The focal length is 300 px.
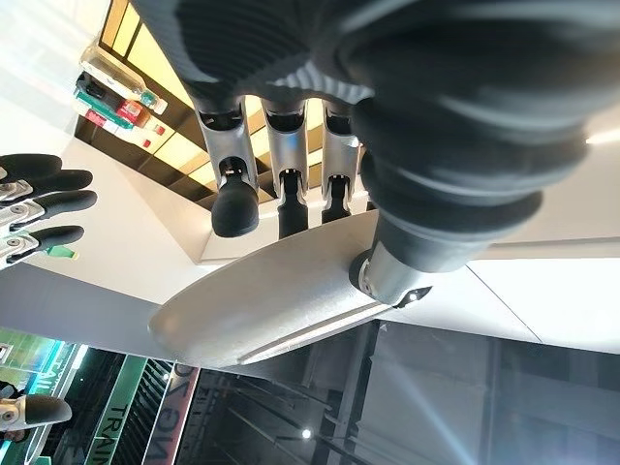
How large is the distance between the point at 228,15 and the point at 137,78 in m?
0.905

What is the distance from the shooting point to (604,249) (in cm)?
44.4

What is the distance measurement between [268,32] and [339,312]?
100 millimetres

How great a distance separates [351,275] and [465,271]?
576 mm

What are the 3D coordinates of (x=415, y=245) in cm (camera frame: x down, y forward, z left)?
(-0.1, 7.7, -2.5)

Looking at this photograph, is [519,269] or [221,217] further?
[519,269]

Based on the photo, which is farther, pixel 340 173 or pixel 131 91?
pixel 131 91

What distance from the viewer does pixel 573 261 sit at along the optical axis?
0.473m

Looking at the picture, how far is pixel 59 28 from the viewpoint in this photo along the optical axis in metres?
0.530

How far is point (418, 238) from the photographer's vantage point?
7.4 cm

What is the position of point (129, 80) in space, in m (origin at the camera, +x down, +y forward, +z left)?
(-0.416, 0.749, 0.462)

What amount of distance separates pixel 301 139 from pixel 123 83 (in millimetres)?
834

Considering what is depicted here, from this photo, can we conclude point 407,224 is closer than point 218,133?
Yes

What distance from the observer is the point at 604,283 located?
0.511 m

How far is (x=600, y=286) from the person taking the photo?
526 millimetres

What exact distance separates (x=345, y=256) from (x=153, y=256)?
1.343m

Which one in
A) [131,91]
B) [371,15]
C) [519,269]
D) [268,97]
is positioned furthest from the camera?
[131,91]

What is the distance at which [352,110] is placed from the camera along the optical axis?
0.227 ft

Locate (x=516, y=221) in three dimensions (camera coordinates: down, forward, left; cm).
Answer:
(-0.6, 6.4, -4.2)

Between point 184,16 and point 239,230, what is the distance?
0.075 meters

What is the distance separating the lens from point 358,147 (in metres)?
0.141

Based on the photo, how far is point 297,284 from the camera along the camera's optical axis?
0.407 feet

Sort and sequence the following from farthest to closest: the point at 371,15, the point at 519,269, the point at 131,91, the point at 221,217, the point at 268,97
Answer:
the point at 131,91
the point at 519,269
the point at 221,217
the point at 268,97
the point at 371,15
